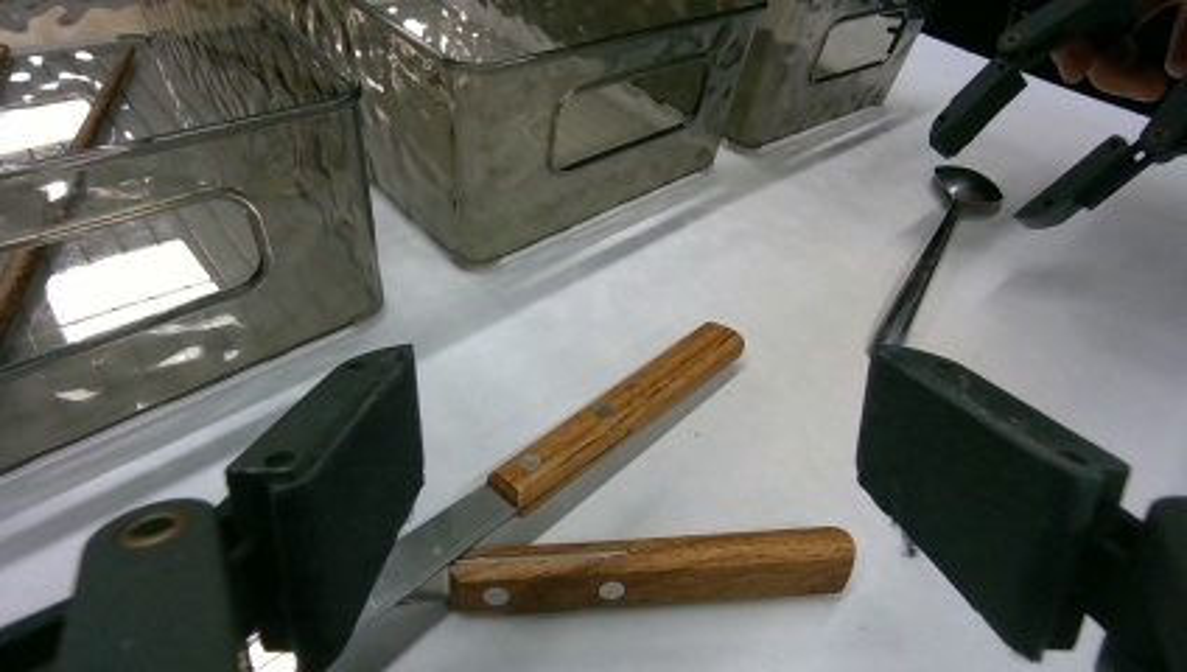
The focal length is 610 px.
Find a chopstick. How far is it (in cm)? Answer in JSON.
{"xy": [18, 267], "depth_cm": 19.1}
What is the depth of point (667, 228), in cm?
26.1
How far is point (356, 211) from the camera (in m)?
0.173
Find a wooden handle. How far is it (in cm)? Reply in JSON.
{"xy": [533, 474], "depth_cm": 15.3}
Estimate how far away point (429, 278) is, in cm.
22.1
